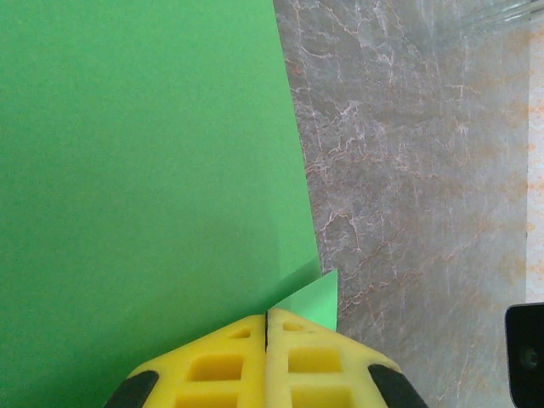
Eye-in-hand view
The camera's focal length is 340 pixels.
Please determine how far apart the green sheet @ 144,153 and the point at 252,346 are. Give it in cm. Round it.
5

Please determine how far apart the point at 198,30 and the point at 463,138 are. Give it in cm. Round it.
24

Please determine how far apart the point at 141,65 and the point at 451,322 are. Give it in cm. Round it.
25

